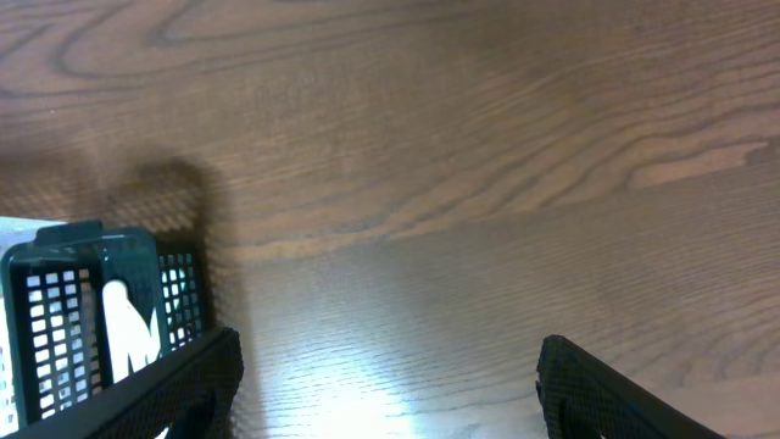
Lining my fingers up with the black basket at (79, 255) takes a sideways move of 11.0 inches to the left.
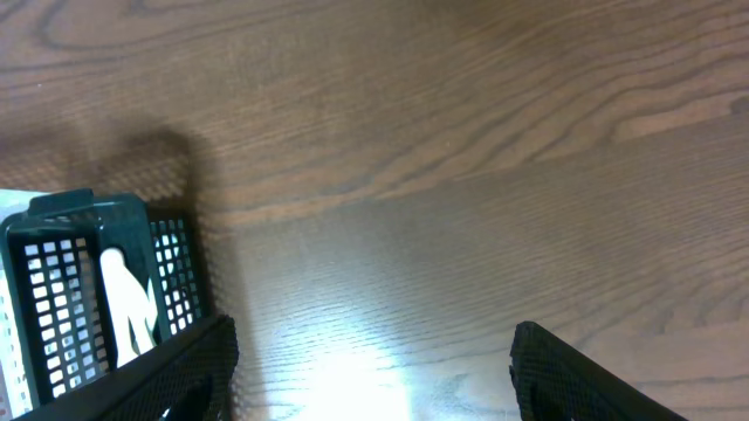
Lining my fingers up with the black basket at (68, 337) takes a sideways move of 11.0 inches to the left.
